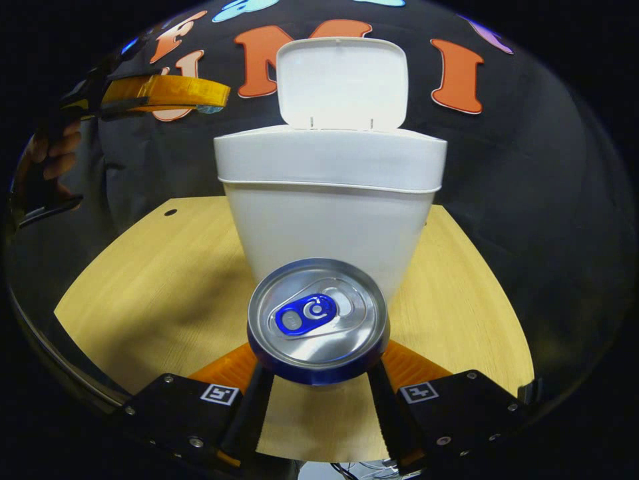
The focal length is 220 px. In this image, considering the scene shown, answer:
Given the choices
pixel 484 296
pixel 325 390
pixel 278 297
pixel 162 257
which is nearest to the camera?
pixel 278 297

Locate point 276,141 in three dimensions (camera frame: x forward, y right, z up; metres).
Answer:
(0.149, -0.033, 0.088)

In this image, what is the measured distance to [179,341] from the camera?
26.6cm

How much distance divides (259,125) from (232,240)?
391 millimetres

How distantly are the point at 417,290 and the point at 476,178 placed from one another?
49.4cm

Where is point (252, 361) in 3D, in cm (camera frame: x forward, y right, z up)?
(10.1, -3.9, -7.9)

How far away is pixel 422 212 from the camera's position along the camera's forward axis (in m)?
0.18

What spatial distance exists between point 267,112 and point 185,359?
682 millimetres

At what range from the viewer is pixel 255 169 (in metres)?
0.17

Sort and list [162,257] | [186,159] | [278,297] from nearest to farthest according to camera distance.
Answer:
[278,297]
[162,257]
[186,159]

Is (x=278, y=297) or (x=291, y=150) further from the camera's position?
(x=291, y=150)

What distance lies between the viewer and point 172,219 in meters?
0.63

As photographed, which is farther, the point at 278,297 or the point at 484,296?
the point at 484,296

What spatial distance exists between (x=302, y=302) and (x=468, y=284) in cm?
43.5

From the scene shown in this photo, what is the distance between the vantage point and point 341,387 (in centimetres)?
22.7

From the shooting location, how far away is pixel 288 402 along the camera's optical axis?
0.669 ft

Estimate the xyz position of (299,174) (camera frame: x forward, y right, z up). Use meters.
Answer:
(0.164, -0.016, 0.060)

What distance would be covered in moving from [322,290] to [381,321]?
0.108ft

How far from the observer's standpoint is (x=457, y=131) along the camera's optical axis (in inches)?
17.35

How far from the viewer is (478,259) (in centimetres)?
43.4

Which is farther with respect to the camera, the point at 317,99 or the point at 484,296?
the point at 484,296

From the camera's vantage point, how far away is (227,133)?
558 millimetres

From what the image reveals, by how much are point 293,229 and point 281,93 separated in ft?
0.88
